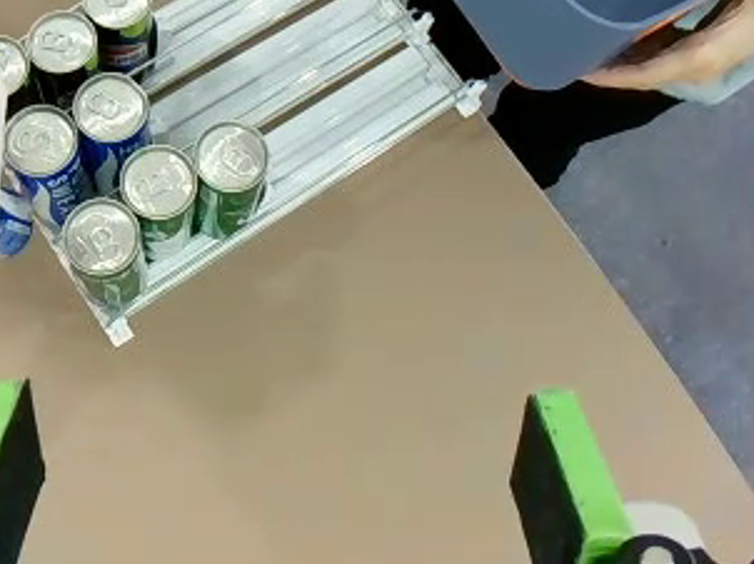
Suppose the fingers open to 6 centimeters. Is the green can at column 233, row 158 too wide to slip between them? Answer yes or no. no
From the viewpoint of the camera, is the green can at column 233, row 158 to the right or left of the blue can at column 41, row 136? right
